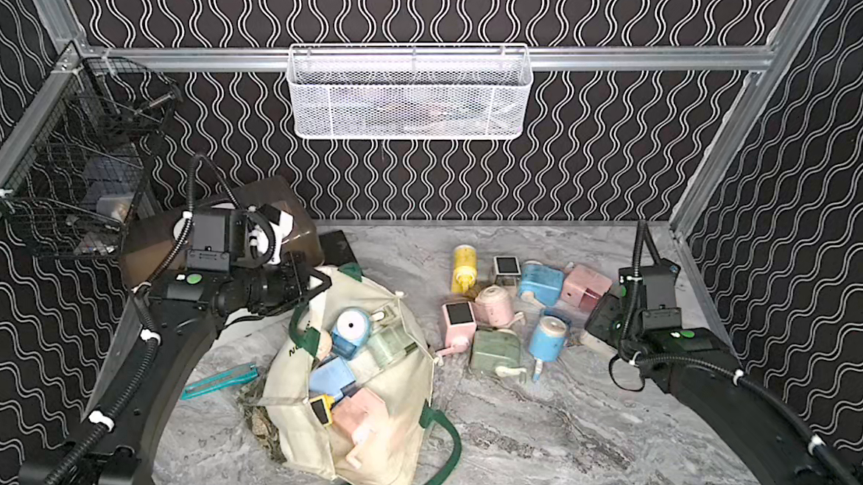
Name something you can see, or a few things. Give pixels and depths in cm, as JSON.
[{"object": "teal utility knife", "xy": [249, 372], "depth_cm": 98.6}, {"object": "white wire basket", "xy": [485, 98], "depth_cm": 88.5}]
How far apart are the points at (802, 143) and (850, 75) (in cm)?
11.6
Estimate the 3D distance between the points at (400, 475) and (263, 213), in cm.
43.3
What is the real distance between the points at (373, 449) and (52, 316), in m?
0.56
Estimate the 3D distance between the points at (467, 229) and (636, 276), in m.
0.58
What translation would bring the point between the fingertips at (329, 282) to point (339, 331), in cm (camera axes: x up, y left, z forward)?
-8.2, -0.6, 10.0
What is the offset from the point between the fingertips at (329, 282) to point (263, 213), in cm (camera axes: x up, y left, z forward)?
9.6, 8.4, -5.8
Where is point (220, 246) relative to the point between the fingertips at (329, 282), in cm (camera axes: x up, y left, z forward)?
4.1, 10.6, -18.1
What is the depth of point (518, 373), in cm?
94.7
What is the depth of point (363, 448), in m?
0.87
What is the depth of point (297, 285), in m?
0.71
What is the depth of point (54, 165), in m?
0.90
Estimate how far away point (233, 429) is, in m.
0.93
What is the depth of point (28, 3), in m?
0.85
